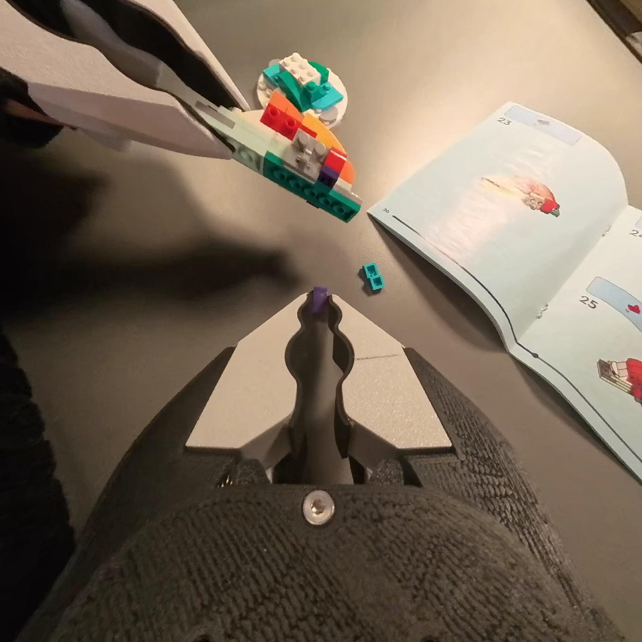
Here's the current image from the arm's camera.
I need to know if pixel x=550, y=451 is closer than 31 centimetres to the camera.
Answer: Yes.
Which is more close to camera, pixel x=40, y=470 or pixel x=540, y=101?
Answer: Pixel x=40, y=470.
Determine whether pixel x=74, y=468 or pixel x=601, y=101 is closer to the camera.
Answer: Pixel x=74, y=468.
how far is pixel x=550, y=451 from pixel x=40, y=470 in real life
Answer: 25.3 centimetres.
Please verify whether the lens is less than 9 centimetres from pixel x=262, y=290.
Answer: No.
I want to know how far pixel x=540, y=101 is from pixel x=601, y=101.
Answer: 6.5 centimetres.
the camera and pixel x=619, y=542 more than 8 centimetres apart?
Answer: Yes.
